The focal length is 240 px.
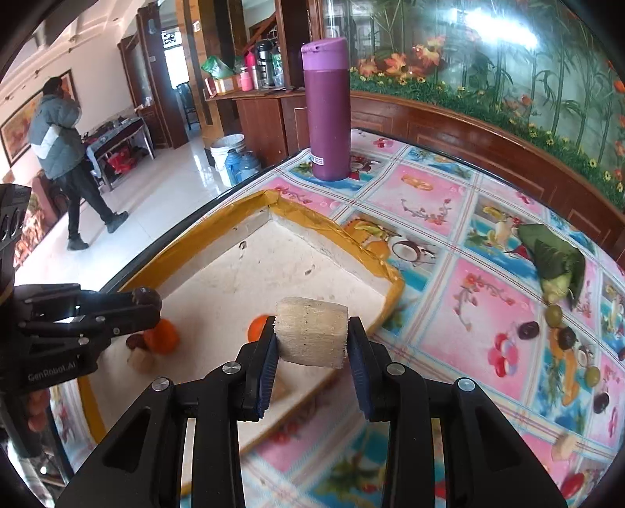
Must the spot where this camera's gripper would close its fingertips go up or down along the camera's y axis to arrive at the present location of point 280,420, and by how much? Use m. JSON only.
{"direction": "down", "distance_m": 0.062}

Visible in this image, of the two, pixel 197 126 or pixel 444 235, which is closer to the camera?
pixel 444 235

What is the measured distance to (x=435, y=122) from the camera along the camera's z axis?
84.8 cm

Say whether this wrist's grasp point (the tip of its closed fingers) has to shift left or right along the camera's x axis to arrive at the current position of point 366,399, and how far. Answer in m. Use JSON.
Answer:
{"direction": "right", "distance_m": 0.018}

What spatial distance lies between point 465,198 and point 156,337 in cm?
43.0

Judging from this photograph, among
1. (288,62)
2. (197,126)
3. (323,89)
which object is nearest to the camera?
(323,89)

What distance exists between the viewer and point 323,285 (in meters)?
0.228

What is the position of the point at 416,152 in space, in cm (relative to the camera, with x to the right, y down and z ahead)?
(19.8, -20.2, 38.3)

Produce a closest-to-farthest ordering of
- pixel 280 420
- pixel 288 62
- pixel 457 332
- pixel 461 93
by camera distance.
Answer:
pixel 280 420, pixel 457 332, pixel 461 93, pixel 288 62

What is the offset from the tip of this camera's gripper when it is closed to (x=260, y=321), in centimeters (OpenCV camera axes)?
(-4.0, 1.0, 5.1)

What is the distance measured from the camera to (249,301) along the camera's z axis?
0.737 ft

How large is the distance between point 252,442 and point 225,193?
336 millimetres

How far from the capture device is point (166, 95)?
2.322 metres

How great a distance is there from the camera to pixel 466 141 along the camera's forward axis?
0.808 meters

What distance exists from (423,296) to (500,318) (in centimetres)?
9.3

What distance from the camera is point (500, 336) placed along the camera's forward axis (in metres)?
0.171

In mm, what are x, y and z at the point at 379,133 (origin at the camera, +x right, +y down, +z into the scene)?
(150, -274, 452)

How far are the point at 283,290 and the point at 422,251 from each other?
0.524 ft

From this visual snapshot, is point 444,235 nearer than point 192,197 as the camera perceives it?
Yes

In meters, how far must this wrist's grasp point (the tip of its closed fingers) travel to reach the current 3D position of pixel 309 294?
0.094

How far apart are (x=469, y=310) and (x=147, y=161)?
400.2cm

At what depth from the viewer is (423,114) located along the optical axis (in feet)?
2.824

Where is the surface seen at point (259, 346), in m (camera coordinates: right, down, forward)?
(-0.021, 0.035, 0.092)

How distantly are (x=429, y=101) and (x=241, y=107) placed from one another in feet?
3.768

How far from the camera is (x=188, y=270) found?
9.54 inches

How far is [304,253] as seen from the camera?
253 millimetres

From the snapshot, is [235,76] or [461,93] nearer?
[461,93]
